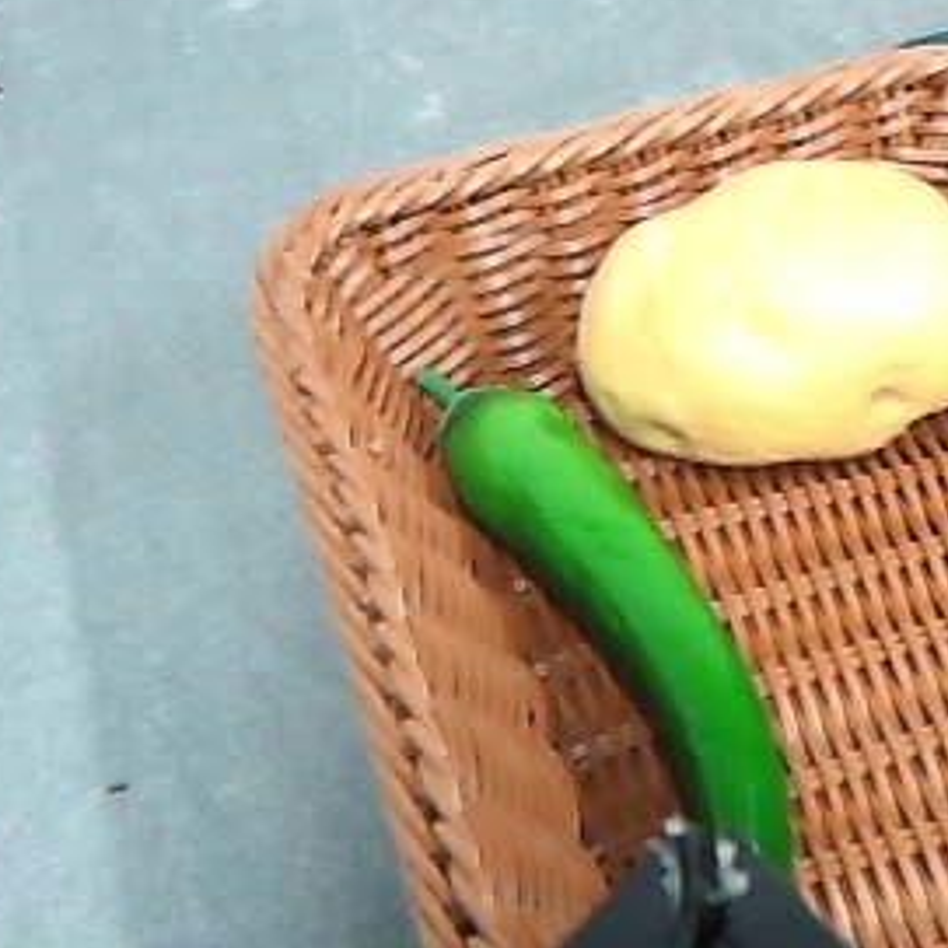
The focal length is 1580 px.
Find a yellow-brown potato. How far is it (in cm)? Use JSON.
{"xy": [788, 313], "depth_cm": 32.9}
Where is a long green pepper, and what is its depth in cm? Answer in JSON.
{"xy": [606, 578], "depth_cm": 32.3}
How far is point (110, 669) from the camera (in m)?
0.360
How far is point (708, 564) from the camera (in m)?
0.358
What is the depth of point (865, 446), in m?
0.351
